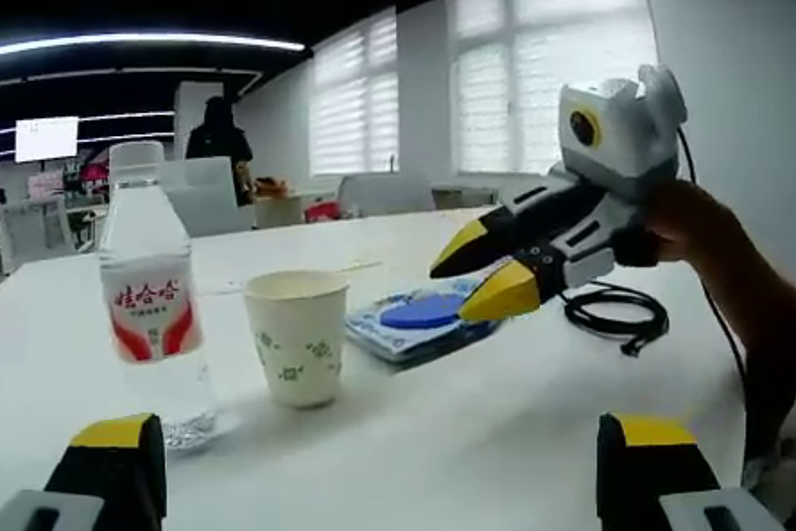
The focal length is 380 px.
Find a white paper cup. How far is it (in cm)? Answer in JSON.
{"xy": [294, 307], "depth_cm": 21.4}
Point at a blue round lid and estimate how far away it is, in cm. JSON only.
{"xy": [434, 309], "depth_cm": 37.9}
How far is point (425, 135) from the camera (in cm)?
314.8
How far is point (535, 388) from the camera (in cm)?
25.1
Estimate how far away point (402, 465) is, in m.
0.181
